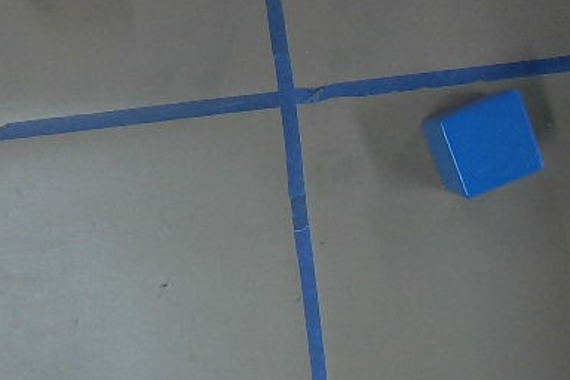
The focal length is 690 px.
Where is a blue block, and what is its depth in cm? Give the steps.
Pixel: (481, 143)
Edge pixels: (435, 162), (532, 129)
Apparent span = sqrt((532 - 435)^2 + (162 - 129)^2) = 102 px
True span: about 6.0 cm
Depth = focal length * true span / apparent span = 690 * 6.0 / 102 = 40.6 cm
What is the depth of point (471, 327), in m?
0.469
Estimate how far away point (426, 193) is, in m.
0.451
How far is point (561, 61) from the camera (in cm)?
44.0
